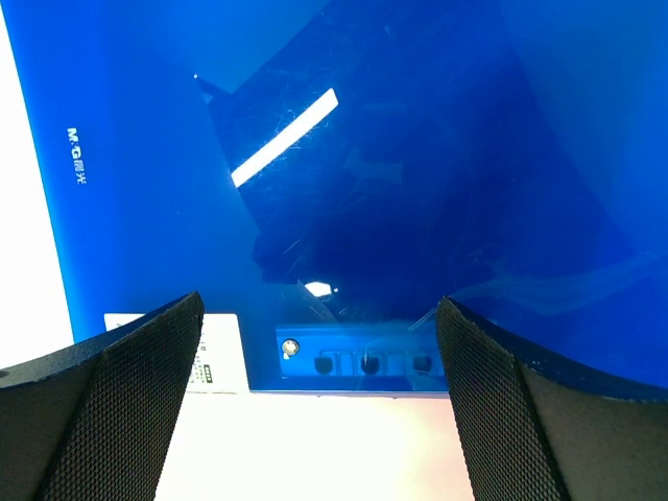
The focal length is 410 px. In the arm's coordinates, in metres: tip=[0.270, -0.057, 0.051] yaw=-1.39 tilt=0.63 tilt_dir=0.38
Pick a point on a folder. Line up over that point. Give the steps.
Folder: at (418, 157)
Going straight down, the gripper lands at: (331, 271)
Gap right in the picture ≈ 0.036 m
Gap up in the picture ≈ 0.050 m
Picture right, in the arm's axes = (cos(yaw), sin(yaw)) = (cos(-1.39), sin(-1.39)) = (0.180, -0.984)
Picture up, in the arm's axes = (-sin(yaw), cos(yaw)) = (0.984, 0.180)
Move = gap right × picture right + gap up × picture up = 0.036 × (0.180, -0.984) + 0.050 × (0.984, 0.180) = (0.056, -0.026) m
Target = tip + move = (0.270, -0.057) + (0.056, -0.026) = (0.326, -0.083) m
Length of the move = √(0.056² + (-0.026)²) = 0.062 m
Lined up before the move (within 0.02 m)? 0.062 ≥ 0.02, so no
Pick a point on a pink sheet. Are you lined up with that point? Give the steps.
Pink sheet: at (334, 449)
Going straight down, the gripper lands at: (331, 271)
Gap right in the picture ≈ 0.001 m
Gap up in the picture ≈ -0.106 m
Picture right, in the arm's axes = (cos(yaw), sin(yaw)) = (cos(-1.39), sin(-1.39)) = (0.180, -0.984)
Picture up, in the arm's axes = (-sin(yaw), cos(yaw)) = (0.984, 0.180)
Move = gap right × picture right + gap up × picture up = 0.001 × (0.180, -0.984) + (-0.106) × (0.984, 0.180) = (-0.104, -0.020) m
Target = tip + move = (0.270, -0.057) + (-0.104, -0.020) = (0.166, -0.077) m
Length of the move = √((-0.104)² + (-0.020)²) = 0.106 m
Lined up (within 0.02 m)? 0.106 ≥ 0.02, so no
